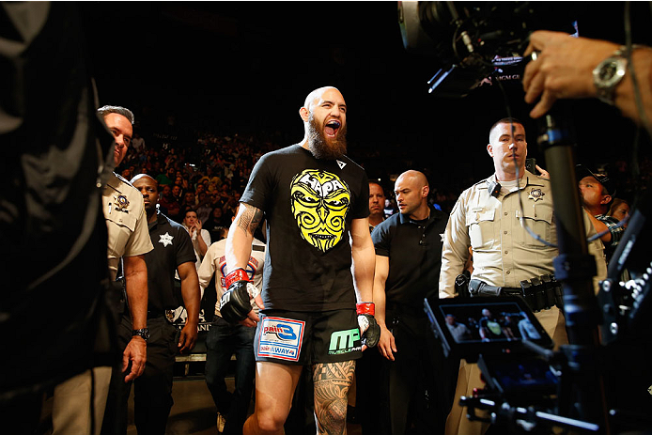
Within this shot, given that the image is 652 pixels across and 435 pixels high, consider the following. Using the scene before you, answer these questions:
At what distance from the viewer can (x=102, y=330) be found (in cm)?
105

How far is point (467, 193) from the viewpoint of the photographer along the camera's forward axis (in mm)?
3205

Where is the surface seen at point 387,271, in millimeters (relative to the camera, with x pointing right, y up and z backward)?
(545, -474, -3730)

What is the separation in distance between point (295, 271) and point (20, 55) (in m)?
1.75

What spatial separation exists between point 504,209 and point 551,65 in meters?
1.98

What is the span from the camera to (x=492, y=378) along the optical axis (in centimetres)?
106

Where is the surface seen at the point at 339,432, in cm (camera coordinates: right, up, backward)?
(8, -119, -233)

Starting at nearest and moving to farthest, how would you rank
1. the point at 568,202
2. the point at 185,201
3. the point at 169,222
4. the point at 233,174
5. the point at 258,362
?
the point at 568,202 < the point at 258,362 < the point at 169,222 < the point at 185,201 < the point at 233,174

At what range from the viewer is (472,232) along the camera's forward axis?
3.03 metres

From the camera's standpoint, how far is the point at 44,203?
0.94 metres

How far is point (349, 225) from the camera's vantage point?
2.75 meters

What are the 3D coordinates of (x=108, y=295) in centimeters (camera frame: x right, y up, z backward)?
(-57, -20, -110)

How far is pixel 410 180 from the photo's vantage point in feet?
12.8

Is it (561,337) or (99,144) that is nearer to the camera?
(99,144)

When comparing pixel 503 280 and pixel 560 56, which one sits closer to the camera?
pixel 560 56

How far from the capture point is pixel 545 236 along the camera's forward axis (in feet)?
9.11

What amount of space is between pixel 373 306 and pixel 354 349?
0.33 meters

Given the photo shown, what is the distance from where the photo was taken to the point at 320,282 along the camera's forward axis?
8.13 feet

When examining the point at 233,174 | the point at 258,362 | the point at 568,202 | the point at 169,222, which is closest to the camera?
the point at 568,202

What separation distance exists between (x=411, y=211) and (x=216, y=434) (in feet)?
8.87

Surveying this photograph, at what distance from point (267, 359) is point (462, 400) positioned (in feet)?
4.85

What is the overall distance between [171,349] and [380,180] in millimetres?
9197

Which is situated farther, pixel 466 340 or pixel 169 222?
pixel 169 222
